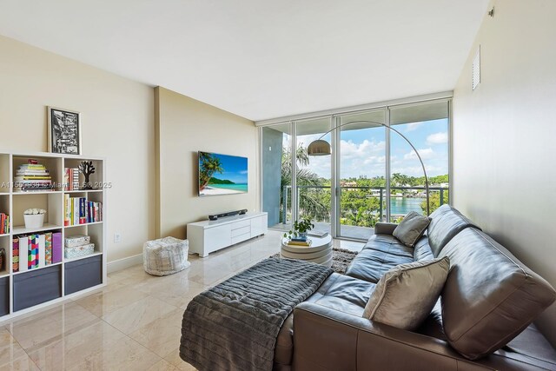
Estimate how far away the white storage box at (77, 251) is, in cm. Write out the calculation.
Edge pixels: (64, 254), (94, 249)
Physical size ≈ 32.0 cm
Size in pixels = √((94 - 64)² + (254 - 249)²) = 30 px
Focal length ≈ 250 px
Distance from the camera = focal length · physical size / size in pixels = 250 · 32.0 / 30 = 266.7 cm
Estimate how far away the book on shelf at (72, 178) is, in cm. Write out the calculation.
Edge pixels: (71, 167), (72, 190)
Physical size ≈ 23.5 cm
Size in pixels = √((72 - 71)² + (190 - 167)²) = 23 px
Distance from the camera = focal length · physical size / size in pixels = 250 · 23.5 / 23 = 255.4 cm
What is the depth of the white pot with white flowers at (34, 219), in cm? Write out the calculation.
Edge pixels: (23, 216), (45, 216)
Physical size ≈ 20.8 cm
Size in pixels = 45 - 23 = 22 px
Distance from the camera = focal length · physical size / size in pixels = 250 · 20.8 / 22 = 236.4 cm
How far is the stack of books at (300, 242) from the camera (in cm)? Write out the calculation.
Edge pixels: (286, 242), (311, 242)
Physical size ≈ 28.6 cm
Size in pixels = 311 - 286 = 25 px
Distance from the camera = focal length · physical size / size in pixels = 250 · 28.6 / 25 = 286.0 cm
